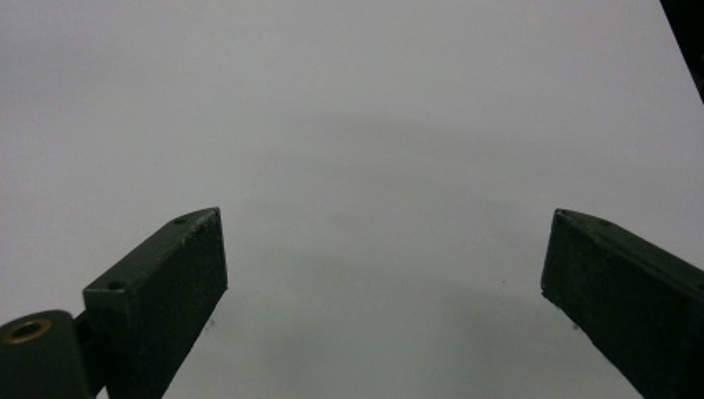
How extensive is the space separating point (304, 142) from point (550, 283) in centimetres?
10.5

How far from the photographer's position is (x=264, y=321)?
11.5 centimetres

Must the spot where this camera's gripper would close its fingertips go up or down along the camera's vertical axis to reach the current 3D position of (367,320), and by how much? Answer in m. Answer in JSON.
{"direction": "down", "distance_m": 0.032}

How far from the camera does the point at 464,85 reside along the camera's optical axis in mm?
174

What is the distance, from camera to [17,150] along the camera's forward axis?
150mm

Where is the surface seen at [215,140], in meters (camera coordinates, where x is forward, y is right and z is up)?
(0.154, -0.058, 0.025)

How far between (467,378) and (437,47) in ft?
0.51

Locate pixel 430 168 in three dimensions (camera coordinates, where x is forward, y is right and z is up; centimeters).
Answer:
(14.7, 3.2, 1.2)

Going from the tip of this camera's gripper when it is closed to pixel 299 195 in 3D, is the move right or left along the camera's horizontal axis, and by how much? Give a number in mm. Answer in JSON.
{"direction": "left", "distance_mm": 29}

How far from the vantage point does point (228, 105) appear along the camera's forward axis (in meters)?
0.17

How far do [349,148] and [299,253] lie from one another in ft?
0.17

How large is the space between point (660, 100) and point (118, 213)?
0.24 m

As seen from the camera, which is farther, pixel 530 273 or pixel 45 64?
pixel 45 64

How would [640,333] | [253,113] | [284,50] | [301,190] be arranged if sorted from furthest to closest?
[284,50] > [253,113] > [301,190] > [640,333]

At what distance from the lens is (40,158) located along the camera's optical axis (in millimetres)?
148

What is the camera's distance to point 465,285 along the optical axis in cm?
12.2

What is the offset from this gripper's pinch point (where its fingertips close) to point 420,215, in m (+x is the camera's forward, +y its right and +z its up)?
(0.024, 0.017, 0.000)

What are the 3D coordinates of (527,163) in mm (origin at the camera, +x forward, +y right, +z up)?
(150, 73, 15)

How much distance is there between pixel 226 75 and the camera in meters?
0.18

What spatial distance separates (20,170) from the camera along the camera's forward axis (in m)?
0.14

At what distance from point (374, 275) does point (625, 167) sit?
0.381 ft

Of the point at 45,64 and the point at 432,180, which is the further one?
the point at 45,64

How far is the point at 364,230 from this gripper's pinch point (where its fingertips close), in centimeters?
2.1

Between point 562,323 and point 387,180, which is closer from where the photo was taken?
point 562,323

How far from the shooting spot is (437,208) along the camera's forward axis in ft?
0.45

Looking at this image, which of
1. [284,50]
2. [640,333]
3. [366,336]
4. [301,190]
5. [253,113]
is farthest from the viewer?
[284,50]

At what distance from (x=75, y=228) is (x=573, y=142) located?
0.20m
